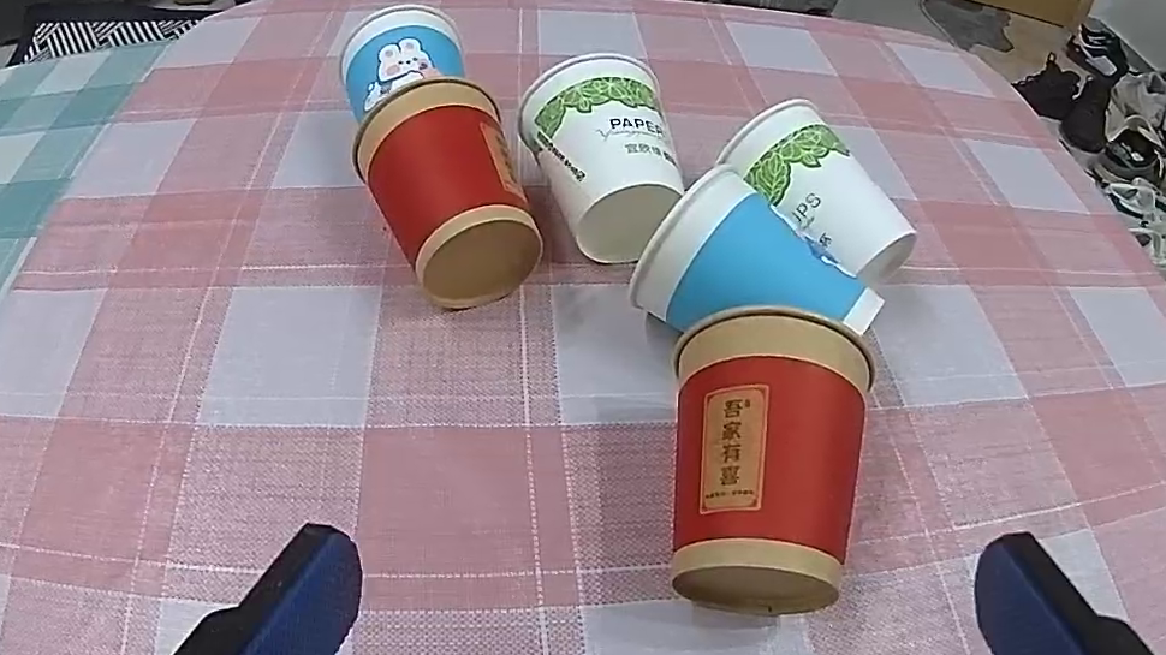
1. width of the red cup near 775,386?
about 5.8 cm
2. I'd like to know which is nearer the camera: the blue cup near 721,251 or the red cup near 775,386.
the red cup
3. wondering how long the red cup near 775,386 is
about 9.8 cm
